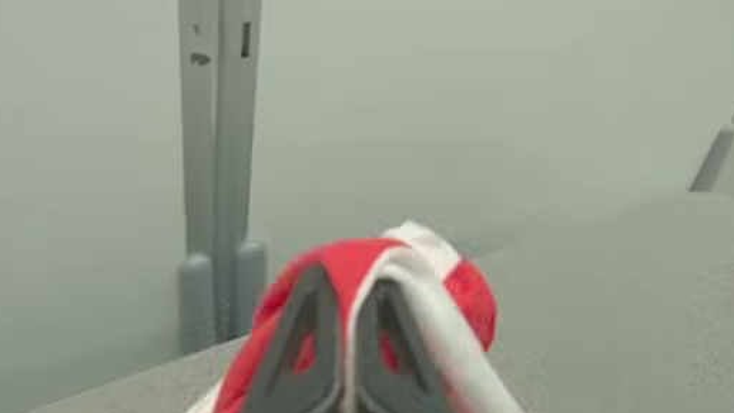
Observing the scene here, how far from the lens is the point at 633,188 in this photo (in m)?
1.22

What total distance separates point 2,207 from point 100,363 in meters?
0.24

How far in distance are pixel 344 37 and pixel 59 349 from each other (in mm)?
456

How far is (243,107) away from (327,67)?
10.1 centimetres

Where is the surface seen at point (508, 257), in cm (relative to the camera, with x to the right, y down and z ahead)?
(12.7, 4.6, 63.4)

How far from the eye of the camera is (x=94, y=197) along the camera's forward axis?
66.1cm

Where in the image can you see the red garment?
(456, 295)

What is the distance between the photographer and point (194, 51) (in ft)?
2.12

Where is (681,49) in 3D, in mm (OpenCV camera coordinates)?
(469, -235, 1080)

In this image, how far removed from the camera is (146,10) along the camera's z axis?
1.970 ft

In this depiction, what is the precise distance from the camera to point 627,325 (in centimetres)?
56.4

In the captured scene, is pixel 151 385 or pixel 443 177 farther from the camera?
pixel 443 177

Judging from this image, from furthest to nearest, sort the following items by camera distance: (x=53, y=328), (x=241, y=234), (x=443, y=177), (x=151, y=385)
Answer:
(x=443, y=177), (x=241, y=234), (x=53, y=328), (x=151, y=385)

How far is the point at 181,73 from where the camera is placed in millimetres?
649

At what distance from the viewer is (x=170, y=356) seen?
0.82 m

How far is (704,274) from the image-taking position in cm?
64.8

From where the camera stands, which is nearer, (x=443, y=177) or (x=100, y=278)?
(x=100, y=278)

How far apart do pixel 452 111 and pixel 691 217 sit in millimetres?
299
